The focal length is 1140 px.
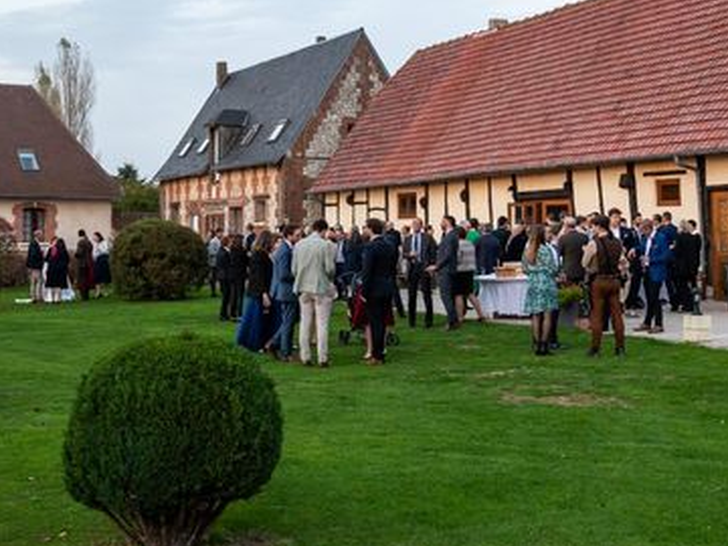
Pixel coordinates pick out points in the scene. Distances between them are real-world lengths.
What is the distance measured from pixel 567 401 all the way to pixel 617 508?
401 cm

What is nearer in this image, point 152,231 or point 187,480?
point 187,480

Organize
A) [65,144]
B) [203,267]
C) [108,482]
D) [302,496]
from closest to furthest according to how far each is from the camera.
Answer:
[108,482] < [302,496] < [203,267] < [65,144]

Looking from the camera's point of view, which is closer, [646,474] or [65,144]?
[646,474]

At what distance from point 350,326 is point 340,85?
24.8m

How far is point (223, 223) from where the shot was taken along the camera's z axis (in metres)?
44.5

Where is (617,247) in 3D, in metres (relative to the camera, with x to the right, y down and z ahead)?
(3.07, -0.31, 13.68)

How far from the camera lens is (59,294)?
86.4 feet

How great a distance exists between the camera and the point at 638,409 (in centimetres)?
1041

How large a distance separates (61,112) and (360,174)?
36196mm

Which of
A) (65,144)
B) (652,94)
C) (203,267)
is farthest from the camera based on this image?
(65,144)

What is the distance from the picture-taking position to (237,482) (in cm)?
607

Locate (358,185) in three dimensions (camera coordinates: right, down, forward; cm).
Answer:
(-14, -243, 3129)

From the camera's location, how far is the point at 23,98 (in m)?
46.8

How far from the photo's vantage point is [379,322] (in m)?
14.1

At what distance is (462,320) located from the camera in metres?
18.5

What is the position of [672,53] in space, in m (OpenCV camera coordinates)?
(6.33, -4.50, 23.04)

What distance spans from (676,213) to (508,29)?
37.4 ft

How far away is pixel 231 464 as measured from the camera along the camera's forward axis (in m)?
5.99

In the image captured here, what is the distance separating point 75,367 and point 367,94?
2853cm

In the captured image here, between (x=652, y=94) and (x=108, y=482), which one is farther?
(x=652, y=94)

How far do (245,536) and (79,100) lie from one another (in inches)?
2355

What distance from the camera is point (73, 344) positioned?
55.1ft
